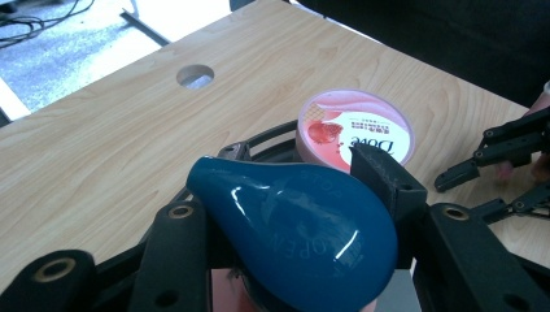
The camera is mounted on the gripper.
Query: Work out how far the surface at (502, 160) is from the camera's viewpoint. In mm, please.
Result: 258 mm
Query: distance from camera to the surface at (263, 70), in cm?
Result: 38.6 cm
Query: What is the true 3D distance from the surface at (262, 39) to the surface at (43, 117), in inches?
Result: 11.9 in
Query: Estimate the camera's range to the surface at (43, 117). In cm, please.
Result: 31.7 cm
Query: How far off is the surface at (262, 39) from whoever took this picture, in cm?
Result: 43.3 cm
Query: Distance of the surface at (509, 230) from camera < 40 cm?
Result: yes
